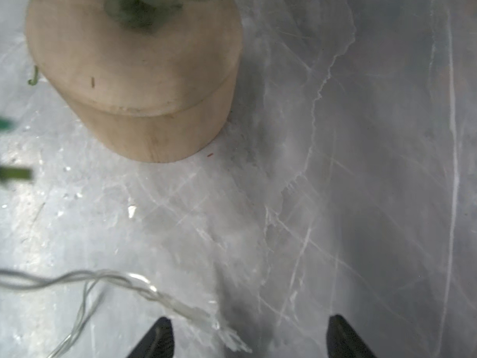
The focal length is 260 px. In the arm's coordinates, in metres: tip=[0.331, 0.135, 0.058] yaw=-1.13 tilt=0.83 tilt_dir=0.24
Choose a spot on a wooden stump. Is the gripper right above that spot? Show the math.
Wooden stump: at (147, 85)
Where the gripper would land: (225, 314)
Gap right in the image ≈ -0.045 m
Gap up in the image ≈ 0.088 m
Image right, in the arm's axes = (cos(yaw), sin(yaw)) = (cos(-1.13), sin(-1.13)) = (0.427, -0.904)
Image up, in the arm's axes = (-sin(yaw), cos(yaw)) = (0.904, 0.427)
Move = gap right · image right + gap up · image up = -0.045 · (0.427, -0.904) + 0.088 · (0.904, 0.427) = (0.060, 0.078) m
Goal = tip + move = (0.331, 0.135) + (0.060, 0.078) = (0.391, 0.213) m
Length of the move = √(0.060² + 0.078²) = 0.098 m
Lined up (within 0.02 m)? 0.098 ≥ 0.02, so no
